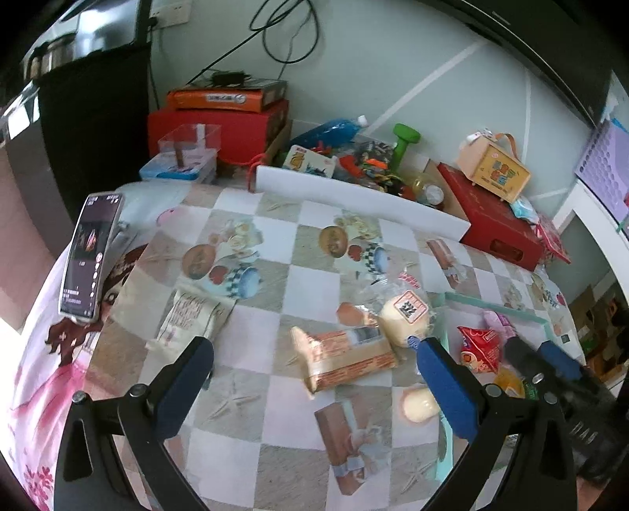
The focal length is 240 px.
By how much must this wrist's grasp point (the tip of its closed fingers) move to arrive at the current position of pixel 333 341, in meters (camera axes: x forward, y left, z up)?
(0.067, -0.017, -0.025)

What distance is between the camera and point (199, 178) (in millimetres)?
392

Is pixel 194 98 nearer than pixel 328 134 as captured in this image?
Yes

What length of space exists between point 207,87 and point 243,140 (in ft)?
0.521

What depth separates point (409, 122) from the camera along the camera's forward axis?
1.718 ft

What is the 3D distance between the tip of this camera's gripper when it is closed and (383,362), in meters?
0.117

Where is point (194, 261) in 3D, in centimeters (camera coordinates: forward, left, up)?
(26.1, 14.0, 1.1)

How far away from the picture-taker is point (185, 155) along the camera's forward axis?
0.373 meters

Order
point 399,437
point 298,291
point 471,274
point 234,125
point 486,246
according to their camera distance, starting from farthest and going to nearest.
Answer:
1. point 486,246
2. point 234,125
3. point 471,274
4. point 298,291
5. point 399,437

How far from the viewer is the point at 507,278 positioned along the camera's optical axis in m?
0.366

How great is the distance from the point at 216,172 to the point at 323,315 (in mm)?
406

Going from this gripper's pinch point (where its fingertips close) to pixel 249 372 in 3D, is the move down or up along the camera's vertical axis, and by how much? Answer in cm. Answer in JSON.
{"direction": "down", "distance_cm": 5.9}

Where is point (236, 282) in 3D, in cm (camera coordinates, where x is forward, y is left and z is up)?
(25.7, 8.5, -1.3)

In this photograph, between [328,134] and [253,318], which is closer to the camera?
[253,318]

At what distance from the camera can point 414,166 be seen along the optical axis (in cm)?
60.8

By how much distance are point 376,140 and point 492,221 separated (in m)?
0.370

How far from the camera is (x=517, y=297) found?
0.342 m

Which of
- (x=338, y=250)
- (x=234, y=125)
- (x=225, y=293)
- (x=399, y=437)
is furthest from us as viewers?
(x=234, y=125)

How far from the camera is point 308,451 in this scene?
6.54 inches

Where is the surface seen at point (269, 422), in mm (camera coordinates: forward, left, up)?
(177, 38, -131)

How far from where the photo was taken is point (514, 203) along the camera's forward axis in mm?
518

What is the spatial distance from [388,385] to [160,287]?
0.264m

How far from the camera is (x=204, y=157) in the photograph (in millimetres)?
410

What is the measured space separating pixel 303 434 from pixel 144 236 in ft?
1.017

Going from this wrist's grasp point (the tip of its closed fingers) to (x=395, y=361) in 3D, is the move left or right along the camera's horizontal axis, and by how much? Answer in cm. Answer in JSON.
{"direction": "right", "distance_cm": 8.3}

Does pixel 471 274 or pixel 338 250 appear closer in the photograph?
pixel 338 250

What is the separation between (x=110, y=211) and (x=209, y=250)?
0.145m
